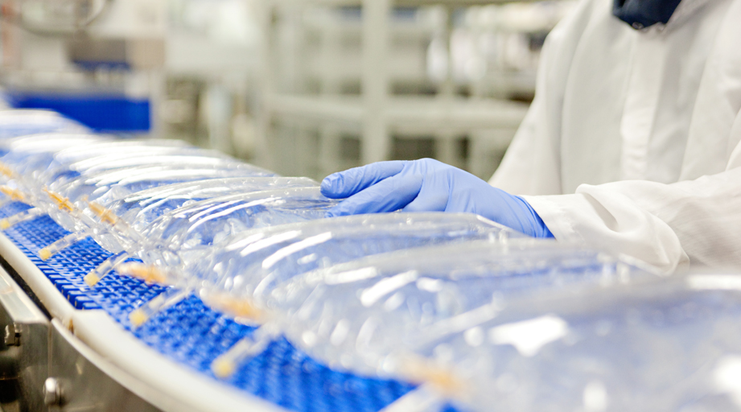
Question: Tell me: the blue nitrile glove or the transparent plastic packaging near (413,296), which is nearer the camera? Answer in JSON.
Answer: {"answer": "transparent plastic packaging"}

